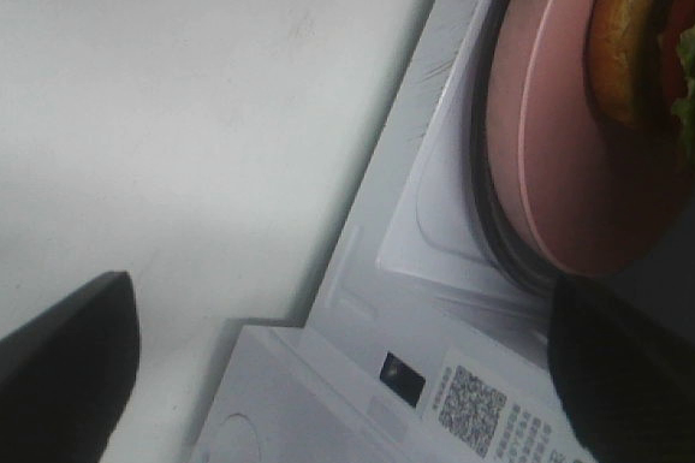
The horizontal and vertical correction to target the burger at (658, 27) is 16.0 cm to the right and 2.6 cm up.
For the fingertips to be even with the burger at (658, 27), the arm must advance 20.1 cm.
